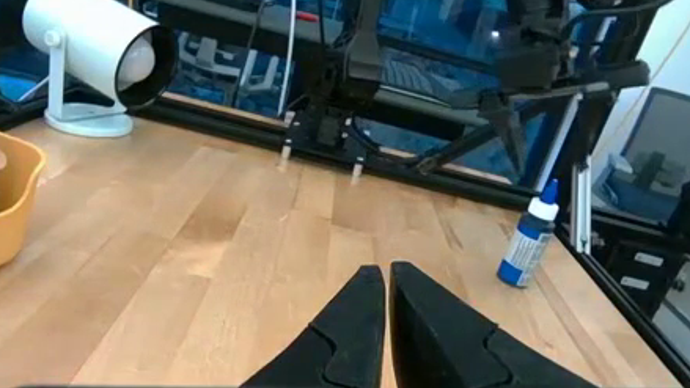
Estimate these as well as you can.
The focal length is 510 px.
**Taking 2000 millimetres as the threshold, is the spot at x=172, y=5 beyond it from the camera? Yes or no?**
No.

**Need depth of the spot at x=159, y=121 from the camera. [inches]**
The spot at x=159, y=121 sits about 29.5 inches away.

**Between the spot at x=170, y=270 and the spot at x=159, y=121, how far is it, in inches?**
It comes to 15.7 inches.

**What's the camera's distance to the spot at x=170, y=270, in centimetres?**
I'd estimate 41.2 centimetres.

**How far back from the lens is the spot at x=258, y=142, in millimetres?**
765 millimetres or so.

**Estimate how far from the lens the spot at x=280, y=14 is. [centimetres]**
Approximately 119.9 centimetres.

